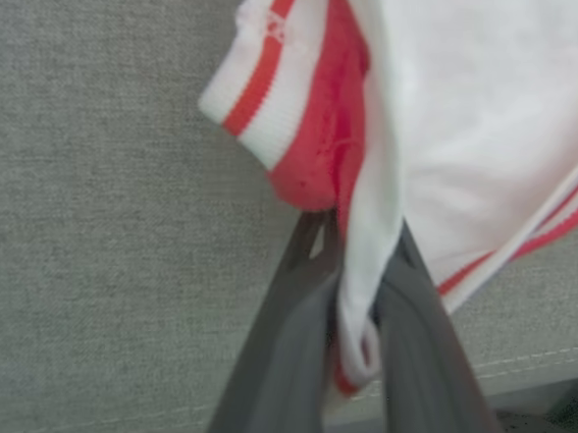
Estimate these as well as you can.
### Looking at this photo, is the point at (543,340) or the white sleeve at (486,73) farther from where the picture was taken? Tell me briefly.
It's the point at (543,340).

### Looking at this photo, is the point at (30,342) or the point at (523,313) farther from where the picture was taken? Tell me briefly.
The point at (523,313) is more distant.

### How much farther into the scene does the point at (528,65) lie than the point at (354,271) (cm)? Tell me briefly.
The point at (528,65) sits 2.0 cm further back.

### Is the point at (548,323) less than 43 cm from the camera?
yes

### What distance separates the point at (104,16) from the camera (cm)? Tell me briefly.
I'd estimate 13.8 cm.

